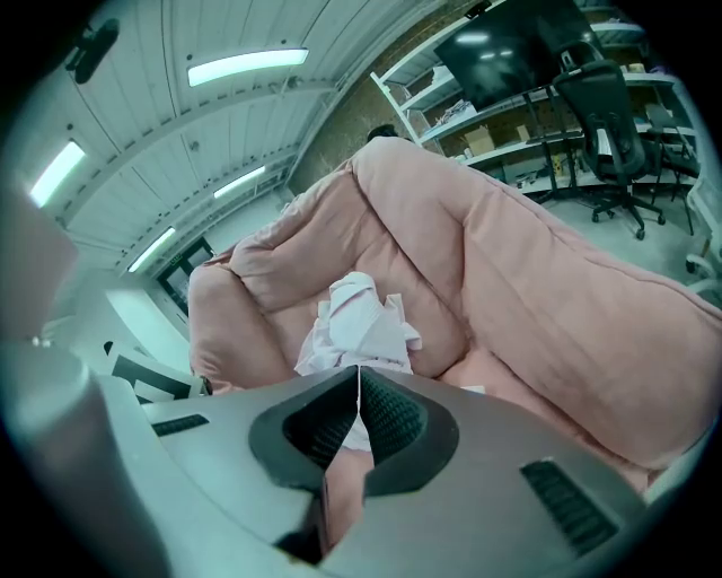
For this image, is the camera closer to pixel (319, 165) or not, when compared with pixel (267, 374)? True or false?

false

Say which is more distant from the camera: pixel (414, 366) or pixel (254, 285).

Pixel (254, 285).

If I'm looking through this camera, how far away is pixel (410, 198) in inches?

It's 11.4 in away.

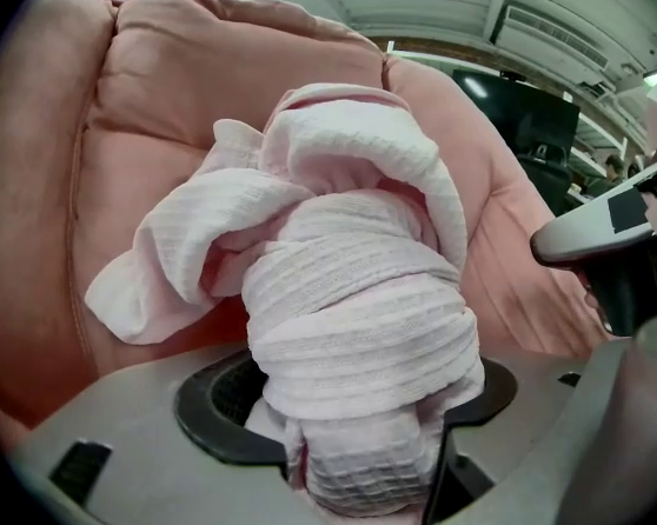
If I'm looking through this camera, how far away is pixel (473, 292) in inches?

It's 7.4 in away.

